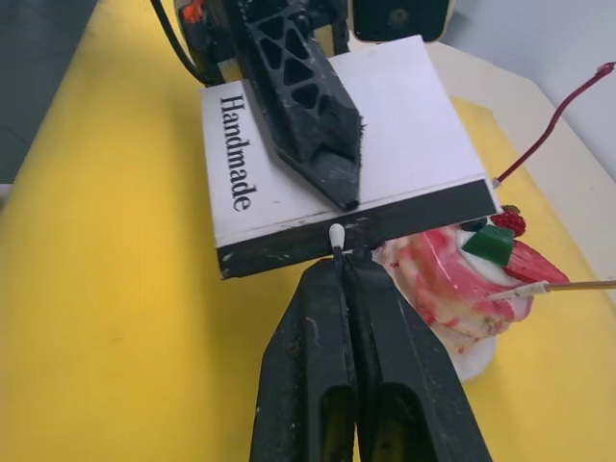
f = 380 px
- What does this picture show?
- A black gripper holds a white-tipped stick against the dark side of a white box, which another black gripper is holding, with a pink and white cake-like item behind it.
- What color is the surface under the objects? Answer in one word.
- Yellow
- Measure the match located at [338, 237] to the matchbox located at [404, 135], straight line.
- 4.1 cm
- Looking at this photo, what's the depth of the match located at [338, 237]?
- 10.5 cm
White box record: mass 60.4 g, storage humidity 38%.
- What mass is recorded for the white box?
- 60.4 g
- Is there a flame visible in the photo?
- No, nothing is burning.
